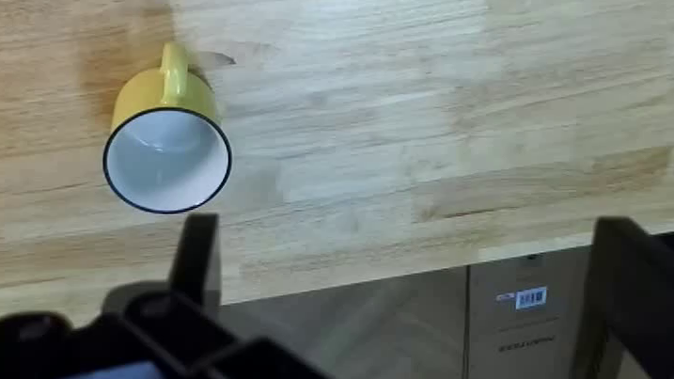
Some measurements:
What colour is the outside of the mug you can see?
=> The outside of the mug is yellow.
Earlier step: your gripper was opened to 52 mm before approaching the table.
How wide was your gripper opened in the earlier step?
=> It was opened to 52 mm.
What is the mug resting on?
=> A wooden tabletop.
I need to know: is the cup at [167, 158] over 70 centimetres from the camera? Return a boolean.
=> False
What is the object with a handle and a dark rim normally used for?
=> It is normally used for holding drinks.
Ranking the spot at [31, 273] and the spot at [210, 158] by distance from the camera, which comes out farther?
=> spot at [31, 273]
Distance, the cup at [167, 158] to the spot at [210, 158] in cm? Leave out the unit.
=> 4.1
